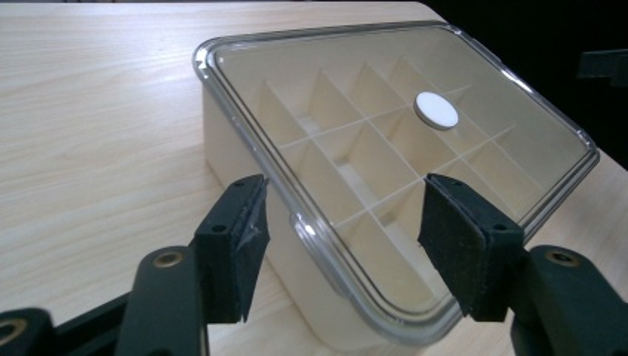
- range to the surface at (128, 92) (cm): 26.1
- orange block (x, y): No orange block visible.
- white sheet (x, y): Not in frame.
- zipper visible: No.
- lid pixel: (371, 134)
